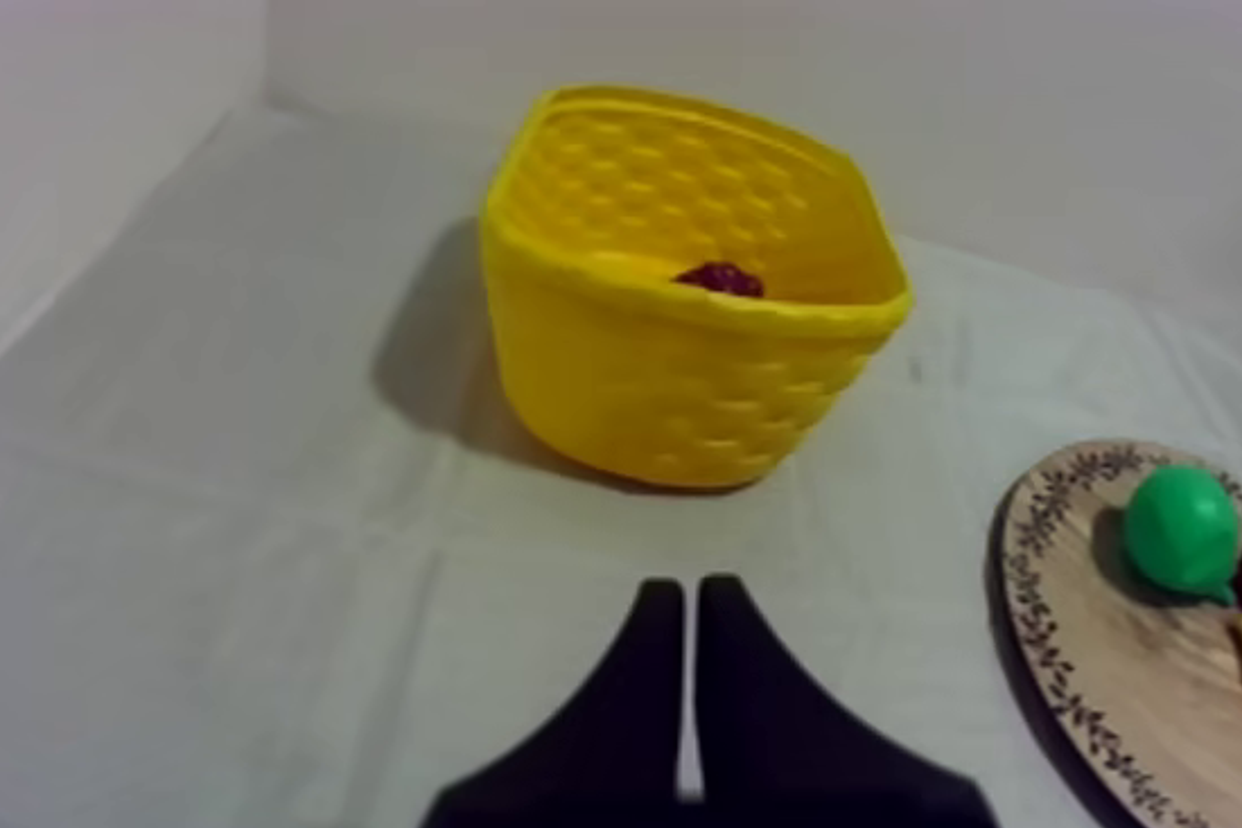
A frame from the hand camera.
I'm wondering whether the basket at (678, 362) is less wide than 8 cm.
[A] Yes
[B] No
[B] No
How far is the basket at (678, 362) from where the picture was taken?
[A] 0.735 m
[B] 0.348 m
[B] 0.348 m
